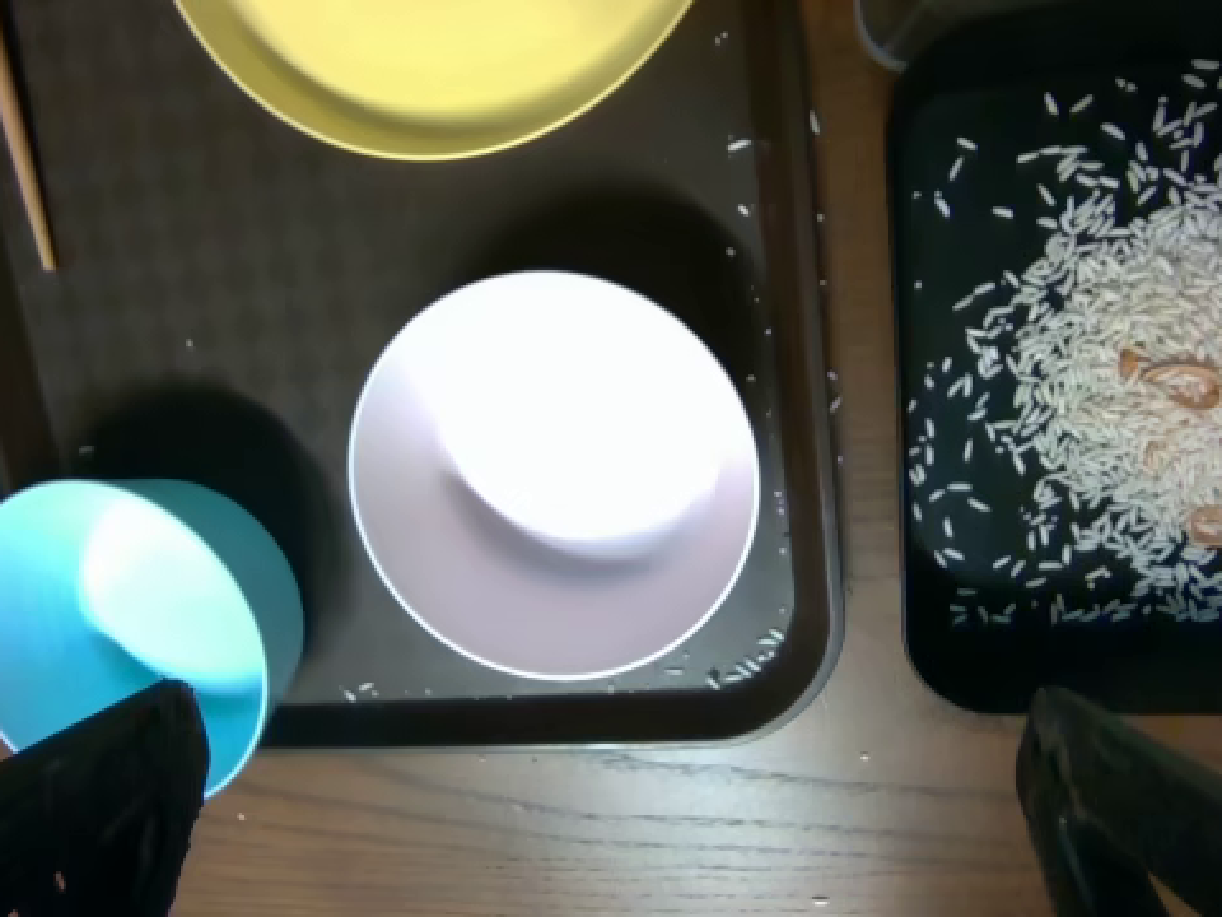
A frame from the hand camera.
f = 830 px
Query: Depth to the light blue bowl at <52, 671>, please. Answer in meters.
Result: Approx. 0.308m.
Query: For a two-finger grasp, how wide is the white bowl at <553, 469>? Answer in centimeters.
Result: Approx. 11.9cm.
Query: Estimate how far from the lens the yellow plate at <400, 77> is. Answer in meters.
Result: Approx. 0.262m.
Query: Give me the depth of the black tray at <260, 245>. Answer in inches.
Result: Approx. 11.2in.
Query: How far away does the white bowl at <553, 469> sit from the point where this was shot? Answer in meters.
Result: Approx. 0.279m.
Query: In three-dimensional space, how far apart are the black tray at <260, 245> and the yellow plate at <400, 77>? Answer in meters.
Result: Approx. 0.075m.
